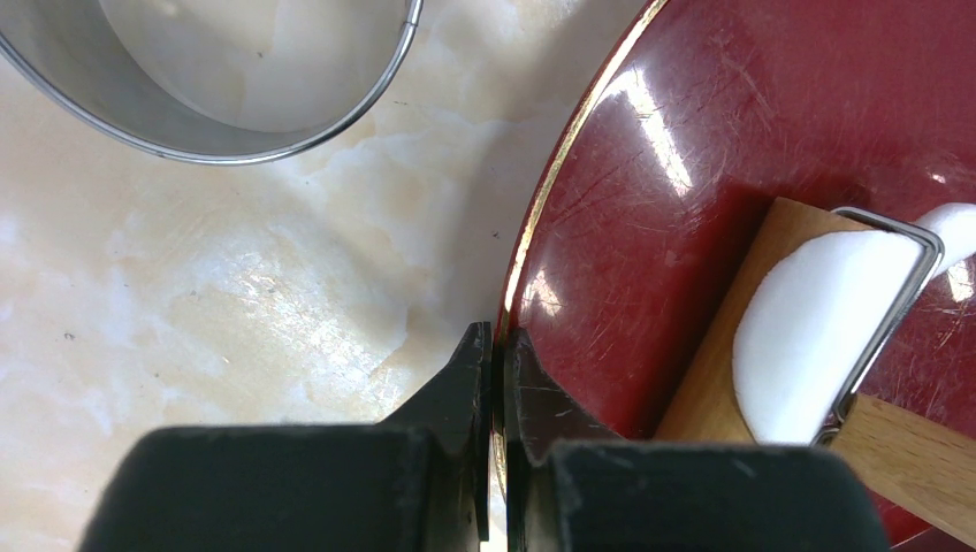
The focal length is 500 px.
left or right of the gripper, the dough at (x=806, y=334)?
right
